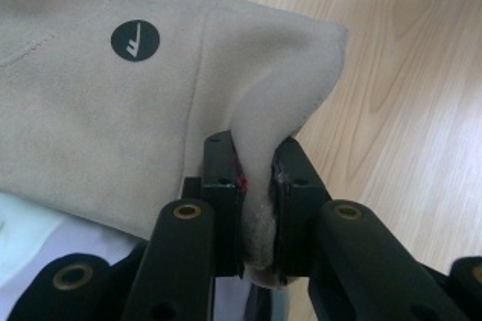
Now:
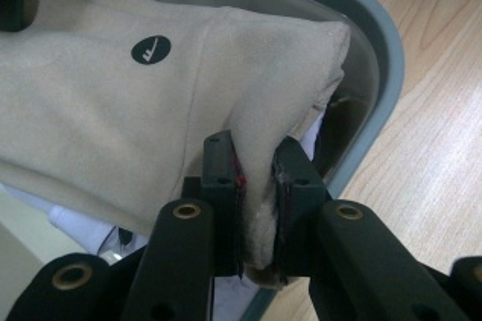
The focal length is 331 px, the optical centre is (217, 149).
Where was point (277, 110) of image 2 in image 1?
moved
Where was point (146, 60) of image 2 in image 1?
moved
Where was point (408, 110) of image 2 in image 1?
hidden
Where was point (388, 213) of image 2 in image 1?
out of view
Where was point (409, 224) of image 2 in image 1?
out of view
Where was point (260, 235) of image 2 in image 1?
moved
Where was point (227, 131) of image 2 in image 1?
moved
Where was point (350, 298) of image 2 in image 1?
on the gripper
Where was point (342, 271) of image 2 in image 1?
on the gripper
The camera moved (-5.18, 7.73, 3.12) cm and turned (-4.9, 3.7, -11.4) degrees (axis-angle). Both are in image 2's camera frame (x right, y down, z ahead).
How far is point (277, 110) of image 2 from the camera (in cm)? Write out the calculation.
In image 1: it moved, so can't triangulate
Depth by eye ≈ 9.6 cm
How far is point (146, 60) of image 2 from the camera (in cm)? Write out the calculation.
In image 1: it moved, so can't triangulate
Depth by eye ≈ 12.7 cm
